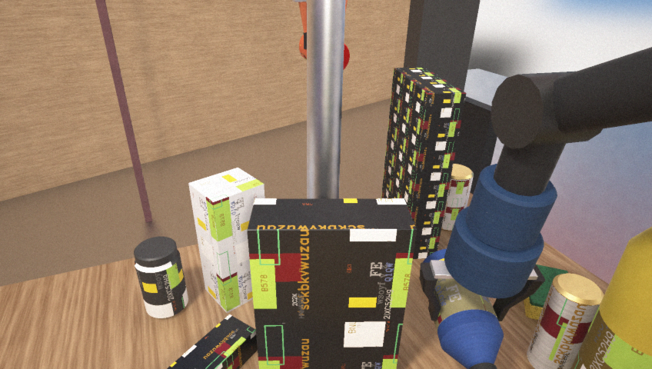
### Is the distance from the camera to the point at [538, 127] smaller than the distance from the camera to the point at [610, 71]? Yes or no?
no

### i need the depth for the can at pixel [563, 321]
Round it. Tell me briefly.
About 0.47 m from the camera.

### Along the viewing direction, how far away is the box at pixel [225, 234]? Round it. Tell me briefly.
Its depth is about 0.54 m.

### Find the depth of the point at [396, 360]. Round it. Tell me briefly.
Around 0.49 m.

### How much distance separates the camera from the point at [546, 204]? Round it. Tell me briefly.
That's 0.34 m.

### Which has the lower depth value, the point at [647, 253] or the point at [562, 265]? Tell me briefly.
The nearer one is the point at [647, 253].

